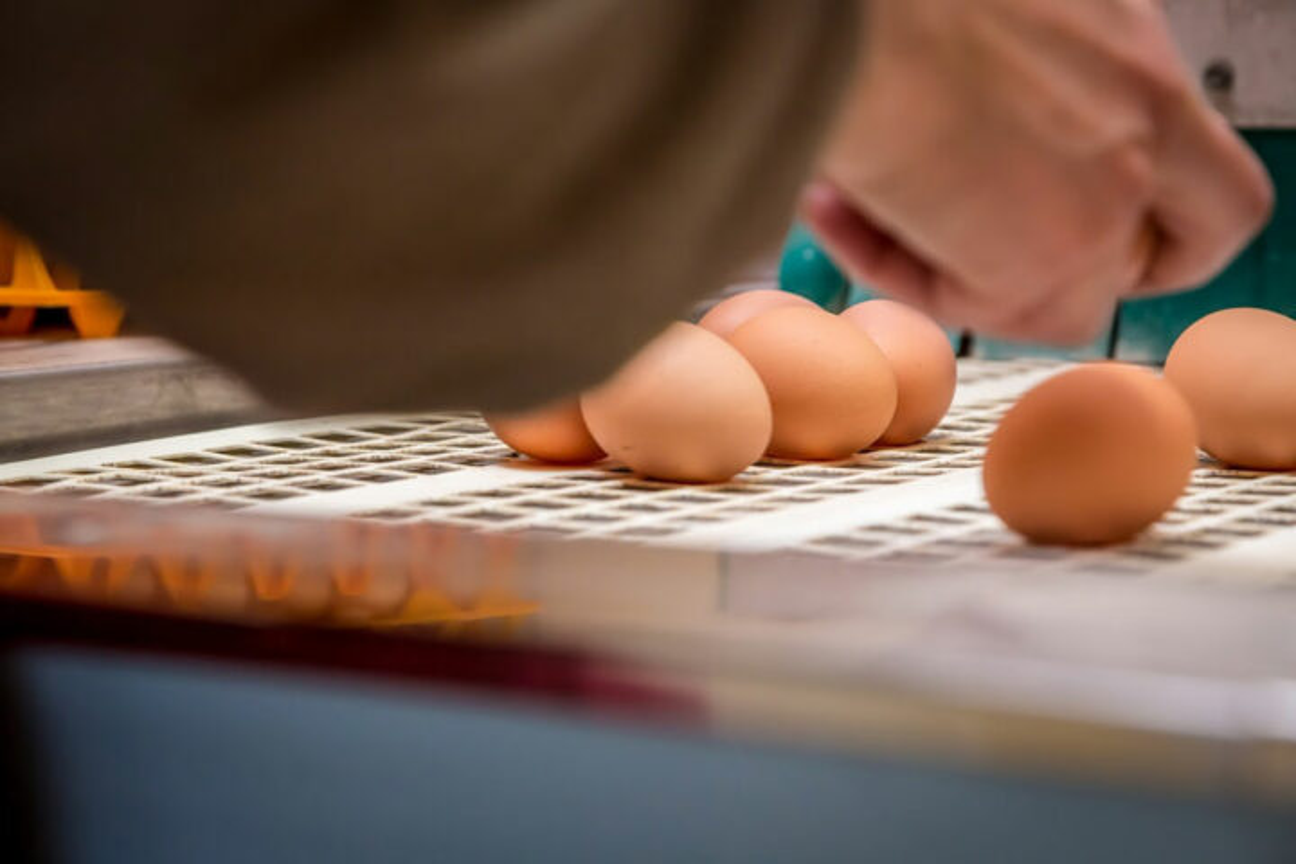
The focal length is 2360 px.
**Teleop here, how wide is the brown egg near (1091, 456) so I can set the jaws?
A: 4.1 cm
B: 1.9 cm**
A

